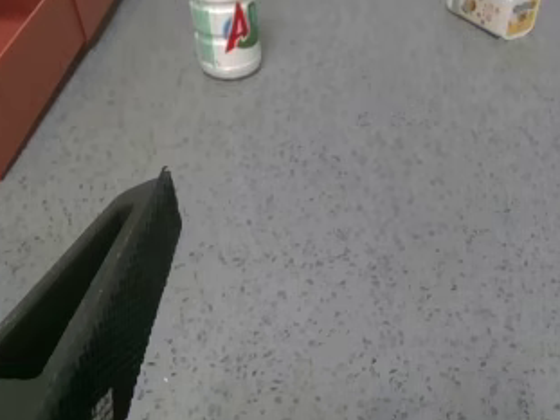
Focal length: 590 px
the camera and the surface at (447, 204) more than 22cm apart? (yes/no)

Yes.

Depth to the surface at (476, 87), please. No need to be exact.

About 46cm.

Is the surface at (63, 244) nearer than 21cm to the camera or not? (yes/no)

No.

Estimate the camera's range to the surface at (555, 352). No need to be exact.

About 28cm.

